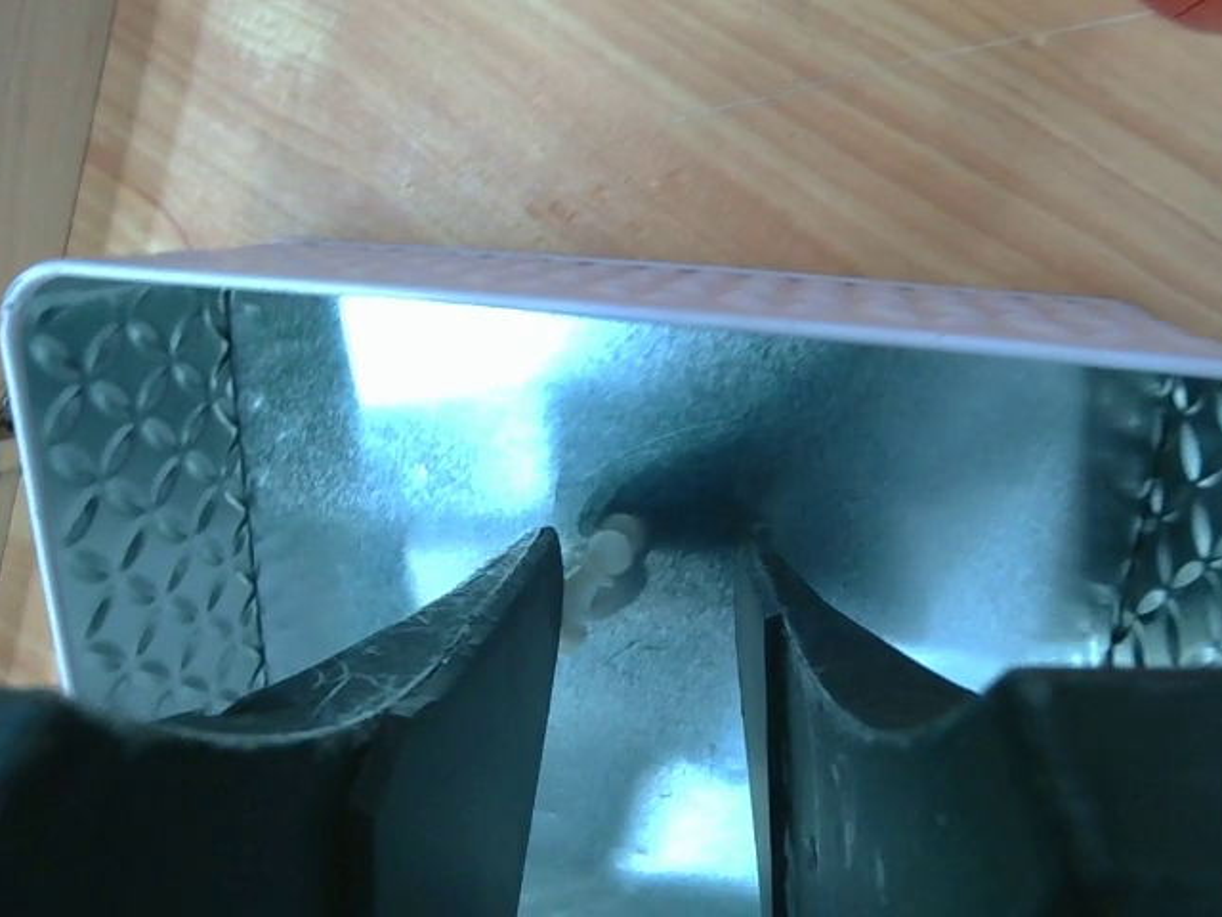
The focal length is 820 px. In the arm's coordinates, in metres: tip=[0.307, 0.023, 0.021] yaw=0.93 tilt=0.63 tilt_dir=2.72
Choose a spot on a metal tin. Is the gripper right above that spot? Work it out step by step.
Metal tin: at (317, 411)
Where the gripper would land: (653, 537)
Offset right in the picture ≈ -0.068 m
Offset up in the picture ≈ 0.023 m
Picture right, in the arm's axes = (cos(yaw), sin(yaw)) = (cos(0.93), sin(0.93)) = (0.598, 0.802)
Picture up, in the arm's axes = (-sin(yaw), cos(yaw)) = (-0.802, 0.598)
Move = offset right × picture right + offset up × picture up = -0.068 × (0.598, 0.802) + 0.023 × (-0.802, 0.598) = (-0.059, -0.041) m
Goal = tip + move = (0.307, 0.023) + (-0.059, -0.041) = (0.248, -0.018) m
Distance to move = √((-0.059)² + (-0.041)²) = 0.072 m
Lined up (within 0.02 m)? 0.072 ≥ 0.02, so no
